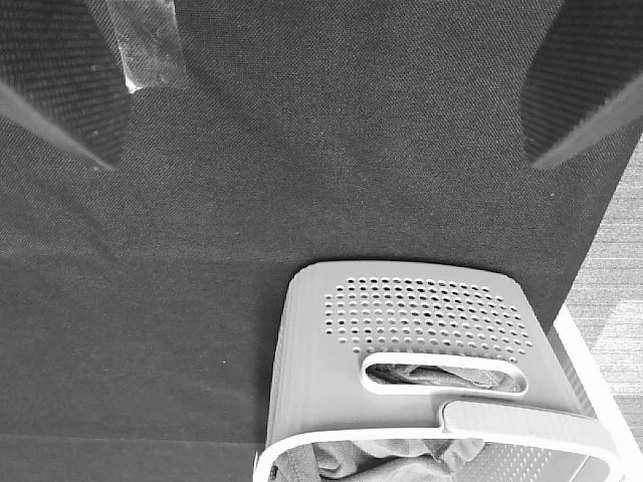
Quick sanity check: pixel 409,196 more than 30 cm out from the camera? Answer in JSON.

{"value": true}

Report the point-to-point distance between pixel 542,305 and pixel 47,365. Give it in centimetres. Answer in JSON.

{"value_cm": 55.1}

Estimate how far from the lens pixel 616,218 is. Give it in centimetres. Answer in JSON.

{"value_cm": 130.6}

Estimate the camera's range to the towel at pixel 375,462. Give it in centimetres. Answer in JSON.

{"value_cm": 58.3}

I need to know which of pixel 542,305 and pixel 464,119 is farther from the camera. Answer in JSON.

{"value": "pixel 542,305"}

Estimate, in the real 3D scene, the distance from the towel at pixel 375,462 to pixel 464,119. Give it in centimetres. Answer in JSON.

{"value_cm": 40.0}

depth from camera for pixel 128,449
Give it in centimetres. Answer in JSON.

{"value_cm": 70.1}

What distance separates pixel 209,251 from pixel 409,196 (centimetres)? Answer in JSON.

{"value_cm": 19.1}

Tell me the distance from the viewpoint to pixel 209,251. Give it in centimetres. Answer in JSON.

{"value_cm": 46.7}

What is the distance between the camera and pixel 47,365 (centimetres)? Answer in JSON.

{"value_cm": 57.3}

